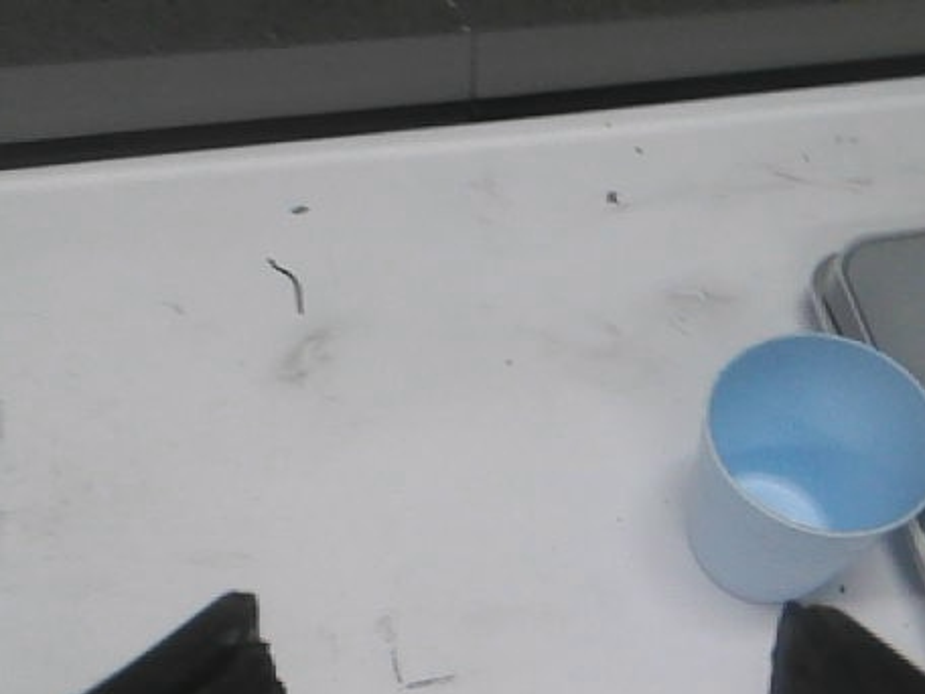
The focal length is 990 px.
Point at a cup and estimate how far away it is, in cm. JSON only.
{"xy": [822, 451], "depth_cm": 37.5}
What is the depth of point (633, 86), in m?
0.511
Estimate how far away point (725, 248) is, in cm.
46.2
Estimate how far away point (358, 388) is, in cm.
41.2
